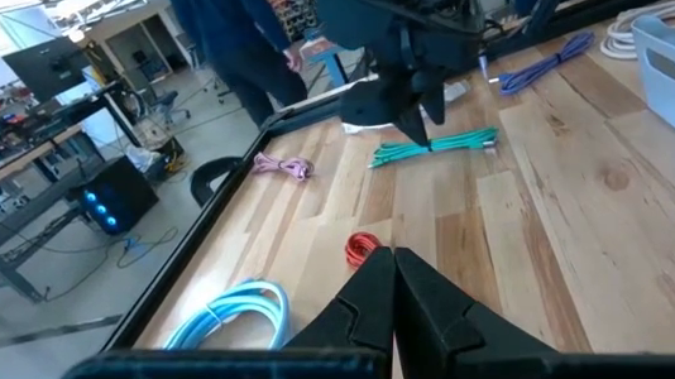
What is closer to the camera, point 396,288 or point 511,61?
point 396,288

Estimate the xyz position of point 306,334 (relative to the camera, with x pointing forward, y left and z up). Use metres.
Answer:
(0.063, 0.005, -0.022)

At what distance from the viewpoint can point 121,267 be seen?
2973 millimetres

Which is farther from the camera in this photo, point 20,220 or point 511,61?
point 20,220

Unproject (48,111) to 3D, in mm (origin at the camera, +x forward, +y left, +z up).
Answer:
(3728, 2526, 678)

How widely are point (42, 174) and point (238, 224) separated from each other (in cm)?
379.0

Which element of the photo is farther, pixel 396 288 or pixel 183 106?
pixel 183 106

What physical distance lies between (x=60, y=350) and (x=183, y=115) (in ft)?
11.963

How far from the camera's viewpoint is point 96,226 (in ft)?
12.125

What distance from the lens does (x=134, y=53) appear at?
195.86 inches

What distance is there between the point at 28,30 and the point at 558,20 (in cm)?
521.3

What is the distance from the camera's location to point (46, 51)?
3.706 m

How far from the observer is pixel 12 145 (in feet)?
11.273

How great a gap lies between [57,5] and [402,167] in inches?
209.98

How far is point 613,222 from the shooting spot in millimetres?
289

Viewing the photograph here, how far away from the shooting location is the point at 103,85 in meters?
4.095

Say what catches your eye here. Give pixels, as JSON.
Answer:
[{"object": "green cable", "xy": [435, 148]}]

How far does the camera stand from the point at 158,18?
16.764ft
